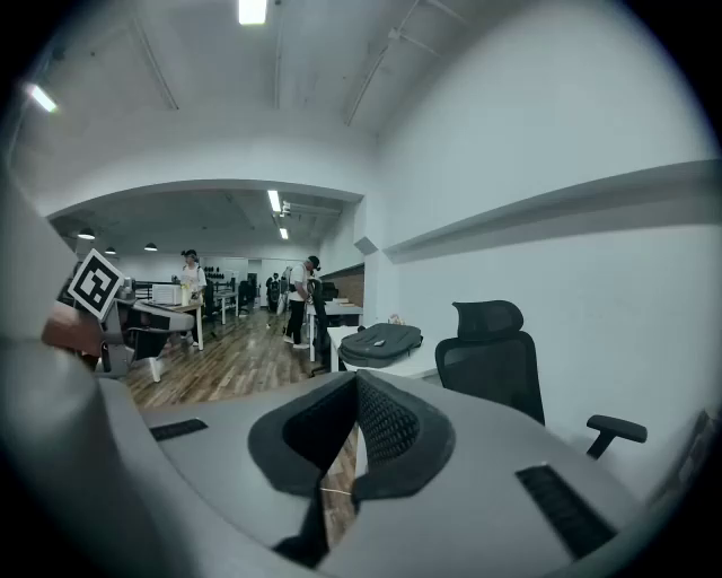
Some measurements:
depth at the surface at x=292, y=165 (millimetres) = 1510
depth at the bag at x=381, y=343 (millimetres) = 814
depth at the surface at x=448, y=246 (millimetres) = 1118
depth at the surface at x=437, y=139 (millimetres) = 937
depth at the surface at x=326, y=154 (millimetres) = 1629
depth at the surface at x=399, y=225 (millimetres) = 1428
